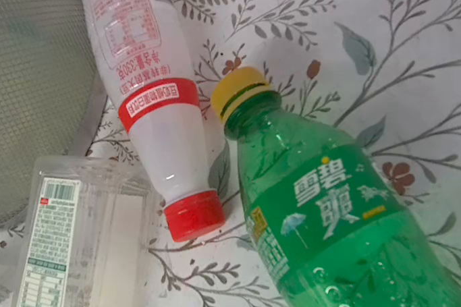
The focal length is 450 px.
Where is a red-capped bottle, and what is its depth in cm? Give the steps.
Pixel: (137, 37)
Endpoints: (101, 76), (188, 47)
Apparent size = √((188 − 101)² + (76 − 47)²) = 92 px
Actual size ≈ 5.0 cm
Distance from the camera = focal length × actual size ÷ apparent size = 450 × 5.0 ÷ 92 = 24.5 cm
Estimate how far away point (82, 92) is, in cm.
28.9
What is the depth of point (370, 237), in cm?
16.1
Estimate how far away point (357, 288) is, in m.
0.16
